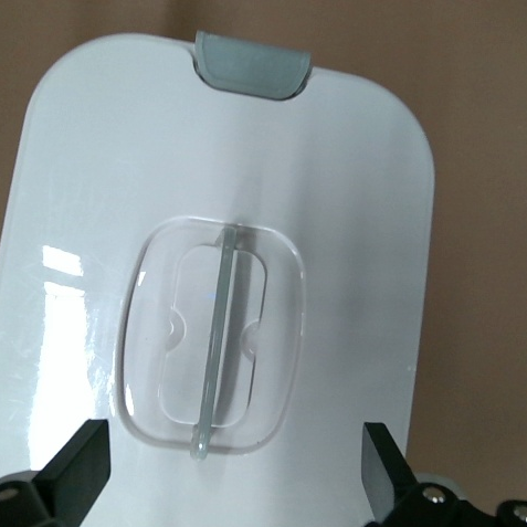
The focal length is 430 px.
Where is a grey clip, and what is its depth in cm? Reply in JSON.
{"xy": [232, 65], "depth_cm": 24.1}
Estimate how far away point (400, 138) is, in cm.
25.5
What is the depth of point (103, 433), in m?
0.15
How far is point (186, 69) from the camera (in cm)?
24.6
